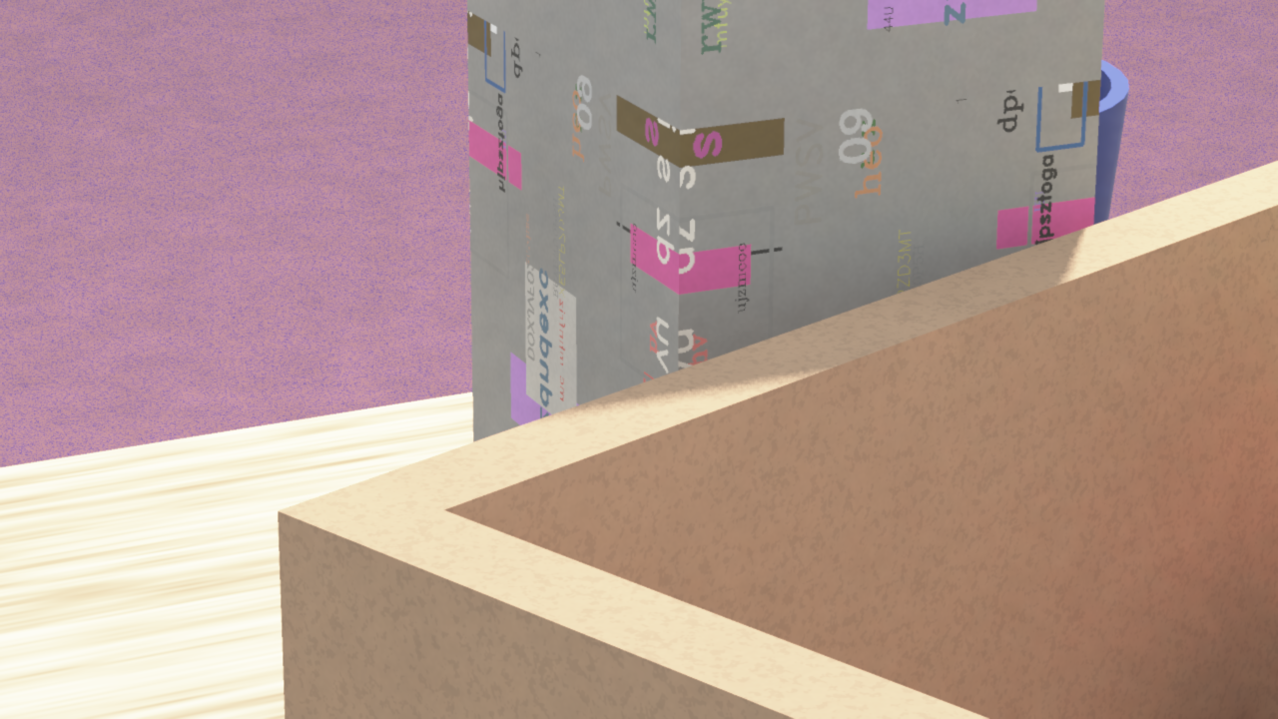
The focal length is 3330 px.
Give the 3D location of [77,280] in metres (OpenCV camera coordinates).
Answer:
(-0.529, -0.075, 3.140)

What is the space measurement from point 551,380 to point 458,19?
3.661 meters

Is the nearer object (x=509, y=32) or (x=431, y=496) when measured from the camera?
(x=431, y=496)

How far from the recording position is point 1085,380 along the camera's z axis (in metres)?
0.453

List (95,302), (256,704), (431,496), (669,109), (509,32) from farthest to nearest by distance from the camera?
(95,302)
(256,704)
(509,32)
(669,109)
(431,496)

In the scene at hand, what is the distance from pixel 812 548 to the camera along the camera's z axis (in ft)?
1.368

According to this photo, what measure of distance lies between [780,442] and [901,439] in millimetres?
24

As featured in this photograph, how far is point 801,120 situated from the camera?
0.453 m

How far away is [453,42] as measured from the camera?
401.8cm

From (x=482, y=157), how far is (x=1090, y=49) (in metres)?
0.099

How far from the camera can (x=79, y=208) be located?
11.026 feet

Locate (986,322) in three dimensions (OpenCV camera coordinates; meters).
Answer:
(0.045, -0.005, 0.433)

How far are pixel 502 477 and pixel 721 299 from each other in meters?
0.087

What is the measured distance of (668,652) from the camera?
0.331 m

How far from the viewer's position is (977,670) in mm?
450

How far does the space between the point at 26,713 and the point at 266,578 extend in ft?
0.234

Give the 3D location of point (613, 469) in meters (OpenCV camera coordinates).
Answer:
(-0.003, 0.013, 0.386)

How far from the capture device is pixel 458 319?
3036 mm

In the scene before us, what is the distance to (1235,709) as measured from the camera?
0.503 metres

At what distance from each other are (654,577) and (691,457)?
15 millimetres

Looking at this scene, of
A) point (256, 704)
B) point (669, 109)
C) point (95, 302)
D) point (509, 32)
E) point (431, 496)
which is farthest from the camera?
point (95, 302)

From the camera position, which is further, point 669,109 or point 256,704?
point 256,704
